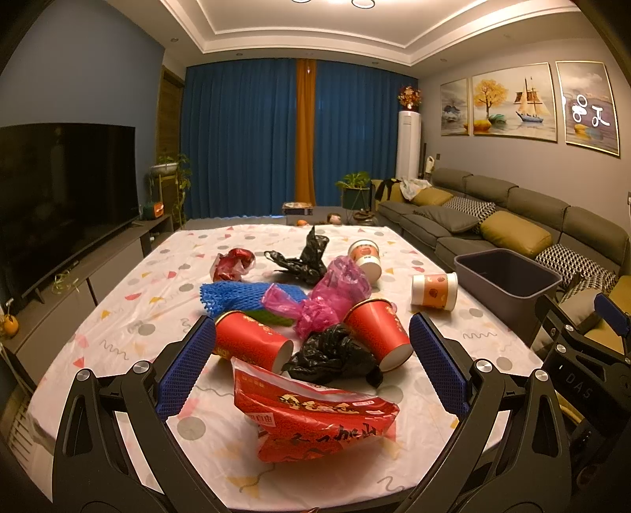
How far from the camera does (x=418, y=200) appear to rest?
8.139ft

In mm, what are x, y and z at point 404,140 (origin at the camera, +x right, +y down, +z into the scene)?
(1310, -1590, 3030)

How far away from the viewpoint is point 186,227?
2.859 m

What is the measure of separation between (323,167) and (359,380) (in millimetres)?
3291

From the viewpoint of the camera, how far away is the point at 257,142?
118.61 inches

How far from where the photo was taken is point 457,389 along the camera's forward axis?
0.062 m

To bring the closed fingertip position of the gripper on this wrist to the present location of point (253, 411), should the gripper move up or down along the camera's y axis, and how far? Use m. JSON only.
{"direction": "down", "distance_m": 0.078}

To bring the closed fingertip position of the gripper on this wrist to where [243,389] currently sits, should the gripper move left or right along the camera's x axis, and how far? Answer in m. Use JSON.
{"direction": "left", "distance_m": 0.051}

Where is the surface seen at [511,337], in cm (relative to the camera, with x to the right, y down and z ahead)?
(34.3, 14.8, 28.8)

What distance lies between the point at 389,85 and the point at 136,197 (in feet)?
11.861

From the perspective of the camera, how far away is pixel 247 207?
10.852ft

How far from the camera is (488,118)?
5.819 feet

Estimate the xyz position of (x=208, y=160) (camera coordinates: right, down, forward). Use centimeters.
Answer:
(-147.4, -127.5, 298.5)

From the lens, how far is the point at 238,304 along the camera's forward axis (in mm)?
343

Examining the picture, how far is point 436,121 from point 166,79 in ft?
12.102

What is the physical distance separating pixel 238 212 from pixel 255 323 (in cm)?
325.9

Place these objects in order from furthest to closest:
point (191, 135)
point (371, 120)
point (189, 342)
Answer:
point (371, 120), point (191, 135), point (189, 342)

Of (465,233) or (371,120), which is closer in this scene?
(465,233)

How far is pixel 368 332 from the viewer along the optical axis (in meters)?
0.278

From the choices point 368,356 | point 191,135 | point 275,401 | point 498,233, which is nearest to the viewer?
point 275,401

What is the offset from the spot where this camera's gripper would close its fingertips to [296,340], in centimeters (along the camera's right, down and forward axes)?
(-2.2, 8.9, 18.8)

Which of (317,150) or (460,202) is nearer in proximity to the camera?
(460,202)

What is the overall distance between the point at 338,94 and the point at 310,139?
83.1 cm

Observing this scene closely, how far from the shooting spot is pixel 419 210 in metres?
2.155

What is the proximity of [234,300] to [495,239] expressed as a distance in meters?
1.909

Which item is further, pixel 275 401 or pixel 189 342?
pixel 275 401

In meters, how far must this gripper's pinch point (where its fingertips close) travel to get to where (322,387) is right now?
0.138
